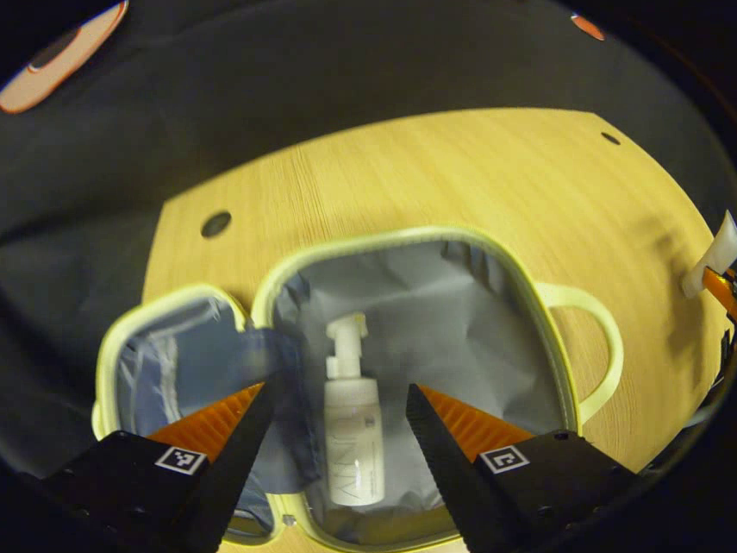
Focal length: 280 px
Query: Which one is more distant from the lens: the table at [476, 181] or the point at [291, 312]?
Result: the table at [476, 181]
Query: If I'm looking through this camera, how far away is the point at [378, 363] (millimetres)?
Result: around 251 mm
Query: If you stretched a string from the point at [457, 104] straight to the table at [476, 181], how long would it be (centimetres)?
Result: around 22.9 cm
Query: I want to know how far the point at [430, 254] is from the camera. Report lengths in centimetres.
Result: around 26.7 cm
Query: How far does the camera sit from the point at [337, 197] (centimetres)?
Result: around 39.3 cm
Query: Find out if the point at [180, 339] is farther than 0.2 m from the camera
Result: yes
